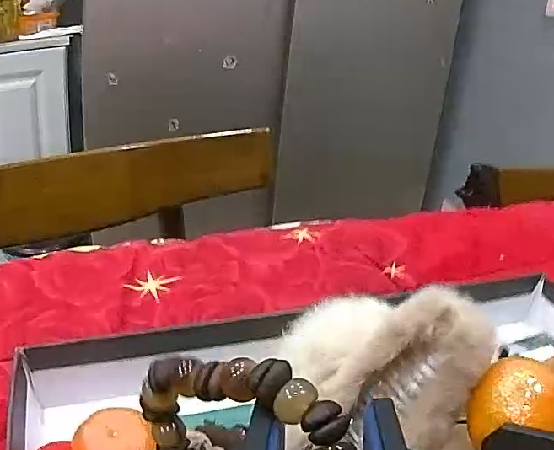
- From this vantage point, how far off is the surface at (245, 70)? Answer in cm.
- 109.7 cm.
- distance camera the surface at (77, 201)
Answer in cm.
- 54.7 cm.
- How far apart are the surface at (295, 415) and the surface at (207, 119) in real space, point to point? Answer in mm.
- 1060 mm.
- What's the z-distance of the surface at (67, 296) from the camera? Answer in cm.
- 31.3 cm.
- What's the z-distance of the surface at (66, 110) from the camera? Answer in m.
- 1.370 m.
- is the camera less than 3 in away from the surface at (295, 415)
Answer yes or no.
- No.
